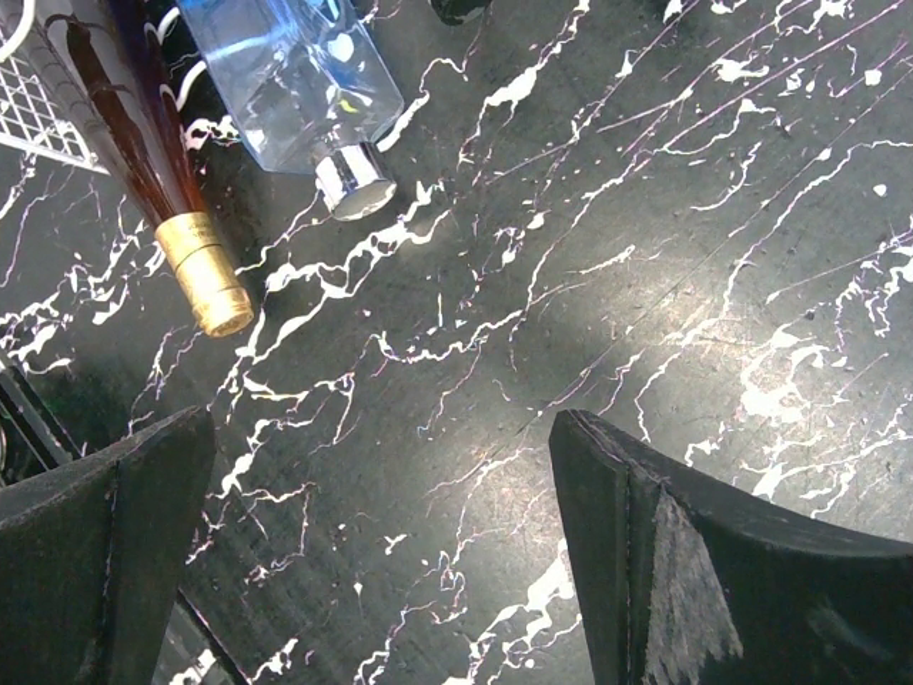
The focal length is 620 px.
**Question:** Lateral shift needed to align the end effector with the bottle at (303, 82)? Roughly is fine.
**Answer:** It comes to 4 cm to the left.

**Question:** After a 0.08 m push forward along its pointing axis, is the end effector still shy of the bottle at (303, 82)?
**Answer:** yes

